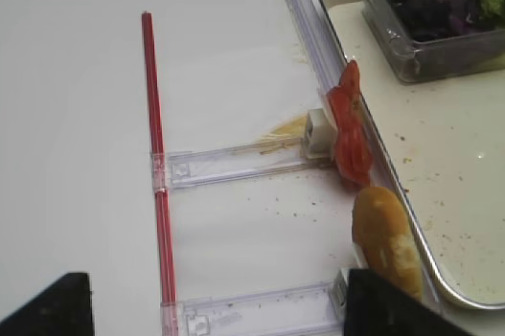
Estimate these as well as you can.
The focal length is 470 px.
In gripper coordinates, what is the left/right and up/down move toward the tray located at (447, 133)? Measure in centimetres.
In gripper coordinates, pointing the fingers straight at the tray located at (447, 133) calls for a shift of 20.1 centimetres to the right and 2.9 centimetres down.
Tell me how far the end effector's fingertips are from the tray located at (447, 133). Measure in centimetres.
The gap is 35.6 centimetres.
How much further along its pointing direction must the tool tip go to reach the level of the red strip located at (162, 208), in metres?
About 0.254 metres, forward only.
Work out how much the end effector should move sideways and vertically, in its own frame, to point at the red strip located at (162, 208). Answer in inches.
Move the gripper 1.7 inches to the left and 3.2 inches down.
